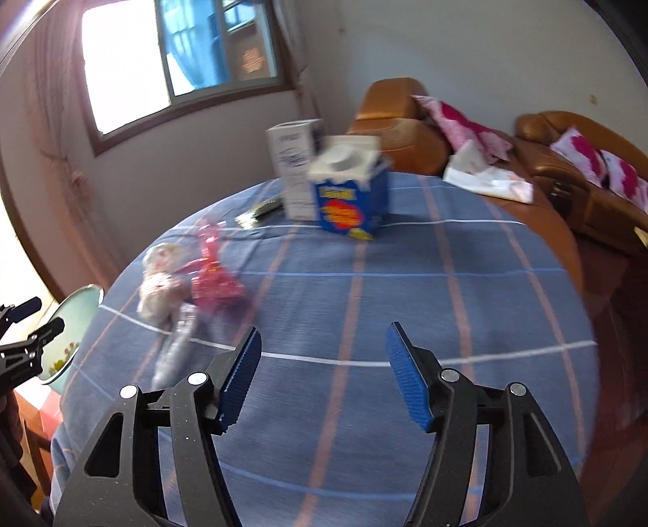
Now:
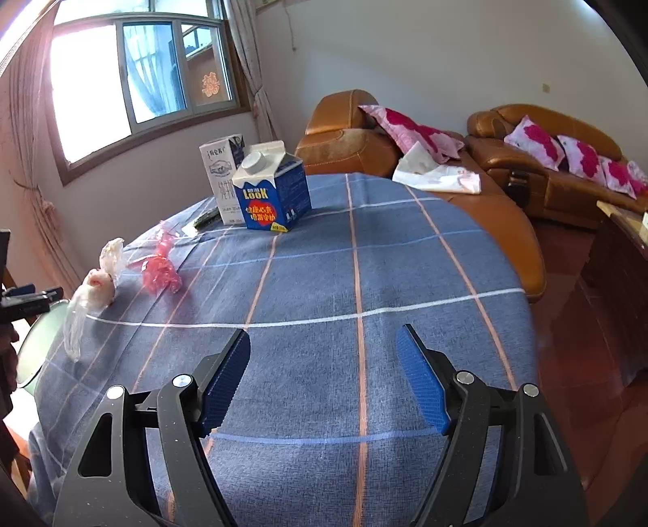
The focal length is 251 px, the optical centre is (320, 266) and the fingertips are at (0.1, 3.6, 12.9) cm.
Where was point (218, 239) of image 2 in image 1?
[285, 238]
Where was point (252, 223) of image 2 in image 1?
[328, 223]
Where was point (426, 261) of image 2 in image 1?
[523, 301]
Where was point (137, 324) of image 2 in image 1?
[193, 341]
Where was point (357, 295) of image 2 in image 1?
[463, 336]
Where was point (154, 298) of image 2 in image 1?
[211, 310]
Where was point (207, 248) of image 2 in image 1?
[273, 249]
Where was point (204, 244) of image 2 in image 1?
[268, 242]
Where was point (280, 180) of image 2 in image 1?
[371, 183]
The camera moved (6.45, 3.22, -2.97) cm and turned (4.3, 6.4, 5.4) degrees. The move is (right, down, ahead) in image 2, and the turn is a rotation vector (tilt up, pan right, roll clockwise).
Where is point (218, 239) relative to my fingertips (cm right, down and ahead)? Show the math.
In image 1: (285, 238)
Lens distortion: too large to triangulate
Depth ≈ 32.9 cm
Right of the camera ≈ -14.4 cm
Down from the camera ≈ -3.7 cm
From the fingertips = (right, down, depth) - fingertips = (-14.4, -3.7, 32.9) - (0.1, 3.6, 12.9) = (-14.5, -7.3, 20.0) cm
Is that point where the fingertips would close? no
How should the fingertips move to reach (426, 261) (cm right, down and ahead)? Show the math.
In image 1: (523, 301)
Lens distortion: too large to triangulate
Depth ≈ 20.9 cm
Right of the camera ≈ 9.4 cm
Down from the camera ≈ -0.4 cm
From the fingertips = (right, down, depth) - fingertips = (9.4, -0.4, 20.9) - (0.1, 3.6, 12.9) = (9.3, -4.0, 8.0) cm
Is that point where the fingertips would close? no
